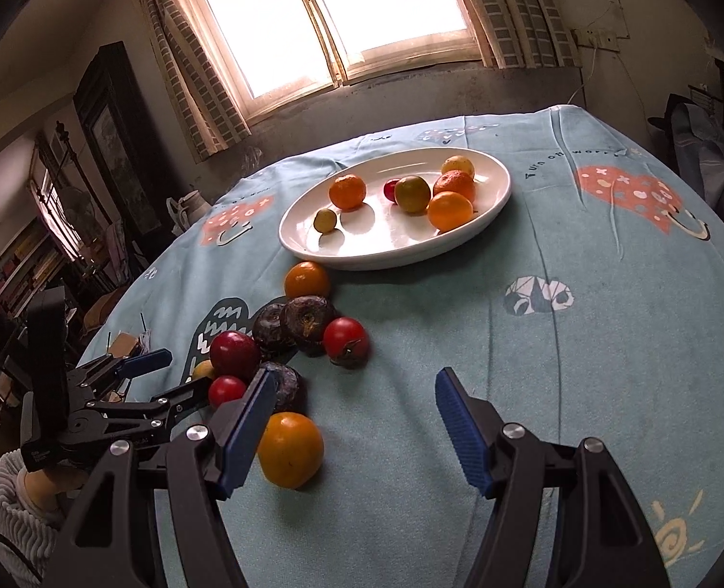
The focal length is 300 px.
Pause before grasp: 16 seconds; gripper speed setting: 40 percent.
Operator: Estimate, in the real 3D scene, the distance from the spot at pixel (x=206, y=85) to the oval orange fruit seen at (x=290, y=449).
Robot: The distance is about 140cm.
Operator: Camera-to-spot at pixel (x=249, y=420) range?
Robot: 9cm.
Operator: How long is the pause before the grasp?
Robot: 16 seconds
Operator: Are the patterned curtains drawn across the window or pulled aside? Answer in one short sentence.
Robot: The curtains are pulled aside, leaving the window uncovered.
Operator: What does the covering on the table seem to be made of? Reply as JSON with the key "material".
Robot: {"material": "fabric"}
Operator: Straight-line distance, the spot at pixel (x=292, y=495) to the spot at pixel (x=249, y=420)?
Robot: The distance is about 8cm.
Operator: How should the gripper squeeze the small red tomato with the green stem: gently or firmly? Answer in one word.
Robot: Gently
